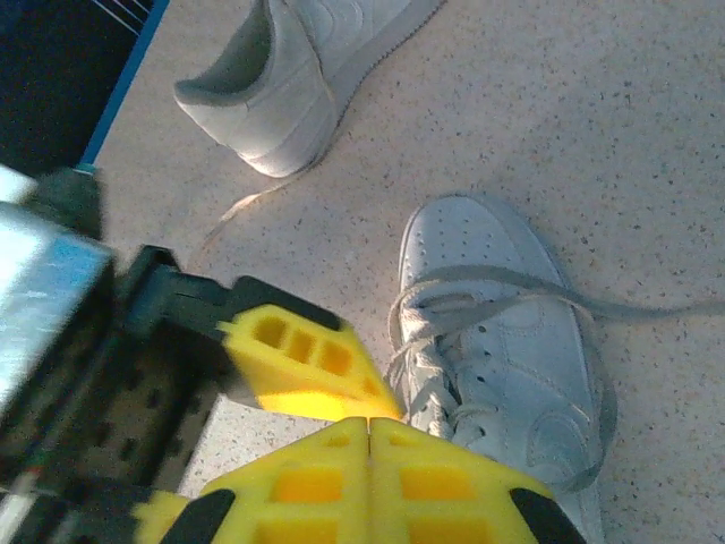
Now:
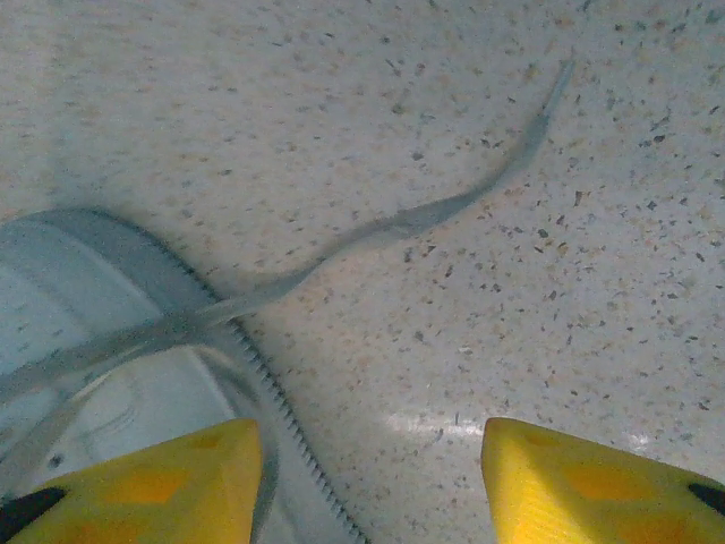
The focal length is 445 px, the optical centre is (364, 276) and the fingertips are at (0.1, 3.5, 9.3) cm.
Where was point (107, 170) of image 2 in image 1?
[535, 194]
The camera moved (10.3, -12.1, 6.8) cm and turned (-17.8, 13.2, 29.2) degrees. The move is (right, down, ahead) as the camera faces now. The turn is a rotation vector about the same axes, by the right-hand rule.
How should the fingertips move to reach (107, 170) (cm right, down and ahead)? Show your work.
Match in image 1: (535, 194)
Lens distortion: small
Corrected for the turn = (535, 194) rotated by (17.8, -13.2, -29.2) degrees = (341, -6)
Disparity in x = 341 - 107 = 234 px
Pixels from centre = 341 - 364 = -23 px
Depth = (focal length * move right - pixels from centre * move ahead) / disparity = (445 * 10.3 - (-23) * 6.8) / 234 = (4583.5 - (-156.4)) / 234 = 4739.9 / 234 = 20.3 cm
Right of the camera: about -11.9 cm
Down from the camera: about -4.9 cm
Offset = (right, down, depth) - fingertips = (-11.9, -4.9, 20.3) - (0.1, 3.5, 9.3) = (-12.0, -8.4, 11.0) cm
Would closing now pinch that exact spot? no
